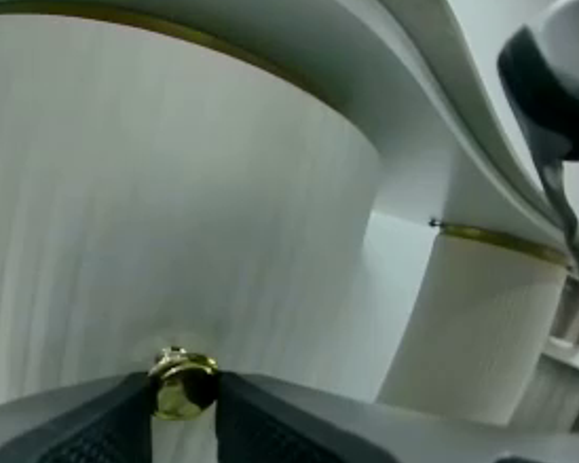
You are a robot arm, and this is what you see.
- Is the spot at pixel (402, 292) in front of the spot at pixel (381, 58), as seen from the camera?
= no
- Is the spot at pixel (474, 110) in front of the spot at pixel (389, 261), as seen from the camera?
= yes
- Is the spot at pixel (413, 58) in front of the spot at pixel (451, 163), as seen from the camera?
= yes
- What is the direct line distance between the spot at pixel (451, 163) and the spot at pixel (413, 58) (millimeters)? Leave out the unit.
= 154
- how far is the spot at pixel (474, 110) from the spot at pixel (402, 292) in real life
Give it in millimeters. Leave out the unit.
= 908
- Find the depth of the spot at pixel (461, 337). Give it in millimeters. Leave out the unit.
= 593
- Kindly provide the distance between the spot at pixel (381, 58) and the spot at pixel (389, 261). Give it in millimeters. Leave out the unit.
= 899
